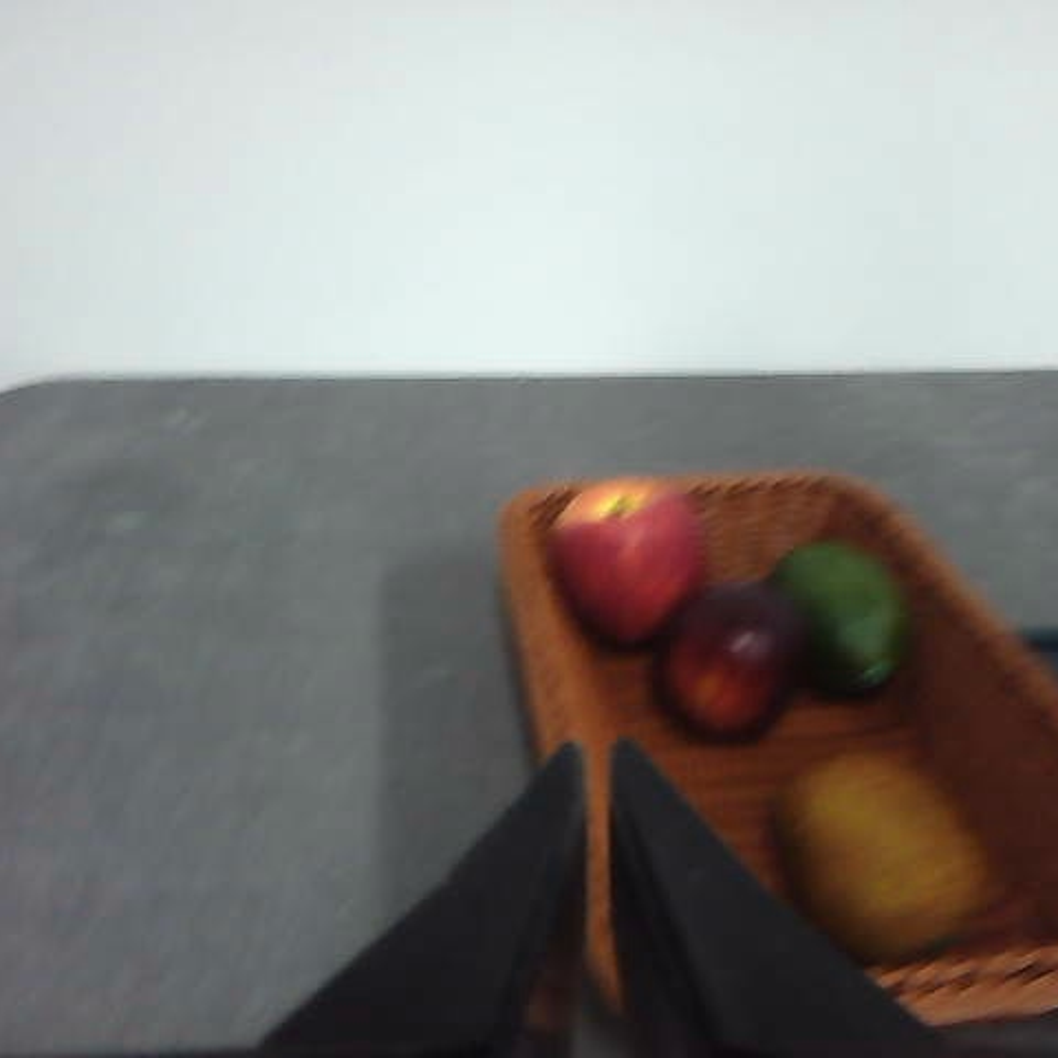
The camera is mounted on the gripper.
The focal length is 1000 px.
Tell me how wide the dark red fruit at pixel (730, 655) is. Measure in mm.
52
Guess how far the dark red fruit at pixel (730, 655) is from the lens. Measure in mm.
386
